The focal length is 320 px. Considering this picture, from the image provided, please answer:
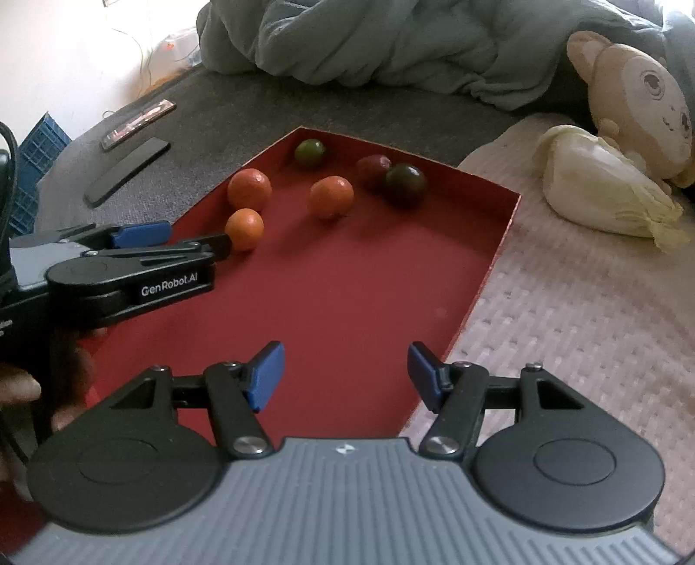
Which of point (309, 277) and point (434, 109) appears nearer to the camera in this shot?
point (309, 277)

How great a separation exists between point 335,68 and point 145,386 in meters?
0.424

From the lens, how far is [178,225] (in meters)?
0.259

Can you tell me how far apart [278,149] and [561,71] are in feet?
1.249

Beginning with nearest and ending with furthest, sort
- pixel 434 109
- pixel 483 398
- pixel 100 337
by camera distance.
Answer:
pixel 483 398 → pixel 100 337 → pixel 434 109

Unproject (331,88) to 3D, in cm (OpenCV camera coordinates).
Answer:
(-2.3, -28.2, 44.4)

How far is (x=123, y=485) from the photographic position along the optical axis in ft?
0.121

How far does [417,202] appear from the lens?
0.264 m

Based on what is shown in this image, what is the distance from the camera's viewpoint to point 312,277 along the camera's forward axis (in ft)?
0.802

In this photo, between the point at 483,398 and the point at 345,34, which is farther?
the point at 345,34

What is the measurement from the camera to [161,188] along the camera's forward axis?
1.114ft

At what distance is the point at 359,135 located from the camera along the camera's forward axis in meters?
0.355

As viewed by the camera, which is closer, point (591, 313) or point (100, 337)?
point (591, 313)

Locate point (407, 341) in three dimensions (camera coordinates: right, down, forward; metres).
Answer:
(0.039, 0.046, 0.206)

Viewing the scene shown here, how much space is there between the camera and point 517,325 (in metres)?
0.205

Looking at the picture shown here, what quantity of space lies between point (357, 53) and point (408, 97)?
98 mm

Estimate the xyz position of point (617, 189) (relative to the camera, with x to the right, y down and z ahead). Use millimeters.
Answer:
(237, -72, 204)

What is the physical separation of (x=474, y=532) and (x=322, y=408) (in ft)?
0.530

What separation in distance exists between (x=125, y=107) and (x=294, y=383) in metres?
0.795

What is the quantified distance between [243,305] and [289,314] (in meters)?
0.038

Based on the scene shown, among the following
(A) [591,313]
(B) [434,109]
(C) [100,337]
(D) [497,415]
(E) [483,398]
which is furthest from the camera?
(B) [434,109]

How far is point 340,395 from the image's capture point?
18.9cm

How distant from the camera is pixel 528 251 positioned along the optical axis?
23.8 centimetres
